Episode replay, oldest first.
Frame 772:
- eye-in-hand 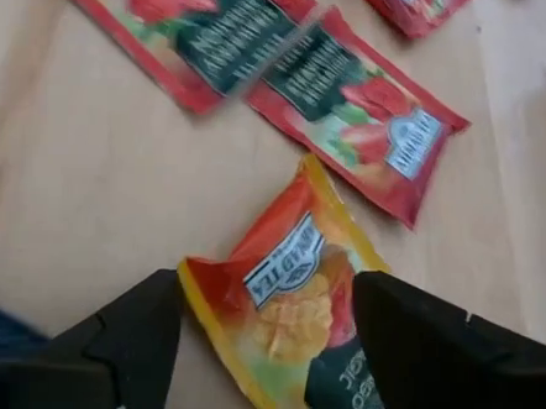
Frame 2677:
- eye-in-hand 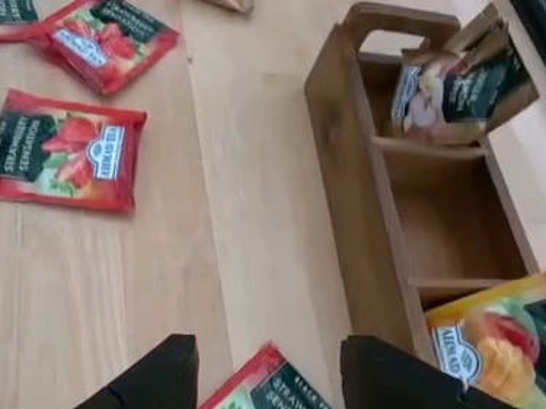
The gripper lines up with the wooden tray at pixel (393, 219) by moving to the right.
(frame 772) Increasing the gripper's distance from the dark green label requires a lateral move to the left.
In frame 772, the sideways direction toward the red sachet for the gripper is right.
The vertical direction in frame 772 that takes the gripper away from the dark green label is down.
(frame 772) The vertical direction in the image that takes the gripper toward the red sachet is up.
